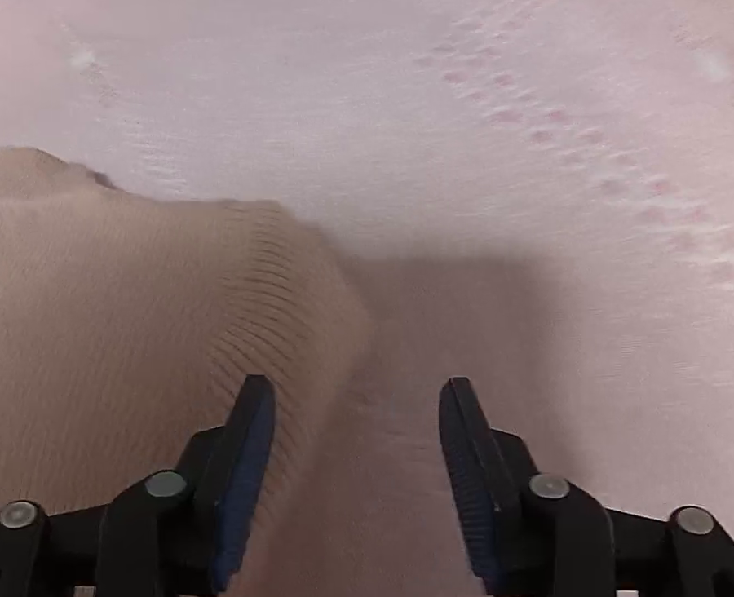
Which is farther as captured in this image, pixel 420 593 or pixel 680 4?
pixel 680 4

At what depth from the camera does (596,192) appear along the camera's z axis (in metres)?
0.247

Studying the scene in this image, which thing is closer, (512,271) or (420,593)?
(420,593)

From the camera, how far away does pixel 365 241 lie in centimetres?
23.0

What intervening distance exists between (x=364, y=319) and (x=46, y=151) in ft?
0.826

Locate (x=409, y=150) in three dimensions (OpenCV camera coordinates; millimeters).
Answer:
(23, -79, 262)

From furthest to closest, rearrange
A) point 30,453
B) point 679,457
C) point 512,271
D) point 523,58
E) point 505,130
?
1. point 523,58
2. point 505,130
3. point 512,271
4. point 679,457
5. point 30,453

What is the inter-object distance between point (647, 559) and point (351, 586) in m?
0.117

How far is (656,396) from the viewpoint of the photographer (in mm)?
189

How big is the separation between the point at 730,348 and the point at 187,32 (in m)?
0.433

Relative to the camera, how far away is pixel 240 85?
30.3 centimetres

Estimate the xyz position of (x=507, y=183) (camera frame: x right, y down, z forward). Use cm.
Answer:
(7.3, -5.8, 24.9)

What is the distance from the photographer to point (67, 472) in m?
0.136

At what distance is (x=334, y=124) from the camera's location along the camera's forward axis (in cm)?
27.4

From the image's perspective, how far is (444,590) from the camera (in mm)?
155

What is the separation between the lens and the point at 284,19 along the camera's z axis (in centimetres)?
35.1

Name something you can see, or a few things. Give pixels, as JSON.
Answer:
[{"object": "garment", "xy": [102, 327]}]

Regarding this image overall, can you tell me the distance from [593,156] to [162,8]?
39.2cm
